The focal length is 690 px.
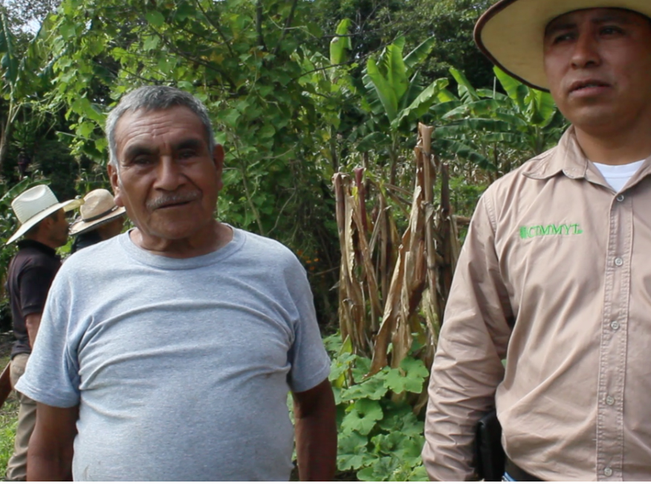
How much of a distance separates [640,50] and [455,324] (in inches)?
31.5

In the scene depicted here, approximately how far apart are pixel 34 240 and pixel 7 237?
700 cm

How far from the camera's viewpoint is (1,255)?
1005 centimetres

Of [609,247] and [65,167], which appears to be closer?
[609,247]

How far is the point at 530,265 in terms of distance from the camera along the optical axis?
1.61m

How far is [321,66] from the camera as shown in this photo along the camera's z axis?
6256 millimetres

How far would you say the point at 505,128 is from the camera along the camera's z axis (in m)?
6.52

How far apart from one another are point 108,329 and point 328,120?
4.30m

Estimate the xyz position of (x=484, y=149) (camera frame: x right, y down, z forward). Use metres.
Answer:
(1.74, -1.03, 7.54)

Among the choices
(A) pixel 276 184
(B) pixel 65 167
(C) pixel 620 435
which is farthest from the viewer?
(B) pixel 65 167

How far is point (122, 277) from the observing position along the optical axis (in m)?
1.60

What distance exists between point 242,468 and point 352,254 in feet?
7.11

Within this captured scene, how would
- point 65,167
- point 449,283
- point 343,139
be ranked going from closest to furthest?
point 449,283 < point 343,139 < point 65,167

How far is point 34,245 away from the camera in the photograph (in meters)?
3.72

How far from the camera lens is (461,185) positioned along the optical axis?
6176 mm

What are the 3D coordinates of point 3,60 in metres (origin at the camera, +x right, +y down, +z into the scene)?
(-4.36, -2.49, 9.56)

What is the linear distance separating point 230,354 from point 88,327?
12.7 inches

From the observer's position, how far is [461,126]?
21.3ft

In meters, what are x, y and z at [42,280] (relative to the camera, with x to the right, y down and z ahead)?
(-1.40, 0.18, 3.48)

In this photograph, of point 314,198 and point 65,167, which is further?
point 65,167

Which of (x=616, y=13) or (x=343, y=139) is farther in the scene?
(x=343, y=139)

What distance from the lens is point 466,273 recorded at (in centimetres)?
176

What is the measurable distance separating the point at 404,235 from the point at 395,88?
3.49m
